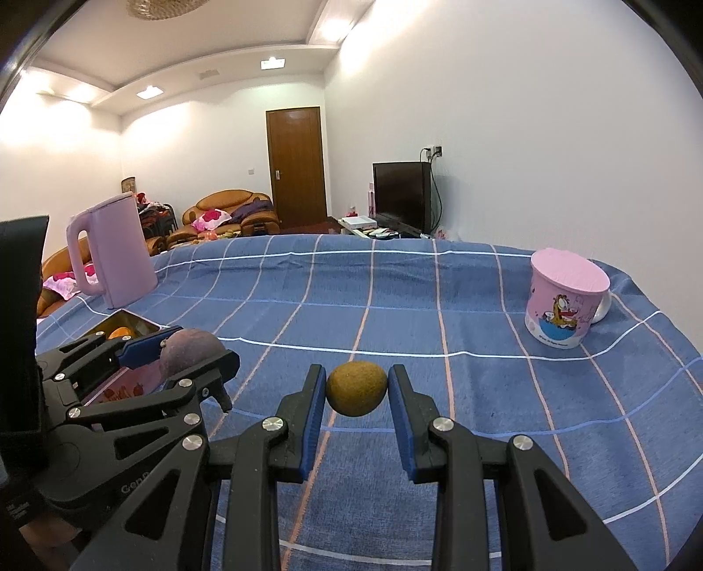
Operator: Which one is more in the foreground, pixel (386, 102) or pixel (194, 226)?
[1] pixel (386, 102) [2] pixel (194, 226)
Robot: 1
Operator: Which one is more in the foreground, pixel (331, 175) or pixel (312, 370)?
[1] pixel (331, 175) [2] pixel (312, 370)
Robot: 2
Operator: Which one is more in the foreground, pixel (283, 186) or pixel (373, 470)?
[1] pixel (283, 186) [2] pixel (373, 470)
Robot: 2
Operator: Camera-to-pixel (198, 188) range?
[1] 3.48 metres [2] 7.06 metres
Robot: 1
Operator: Please compute the straight-line distance between pixel (386, 102) and pixel (331, 175).
[1] 2.29 metres [2] 4.70 metres
Robot: 1
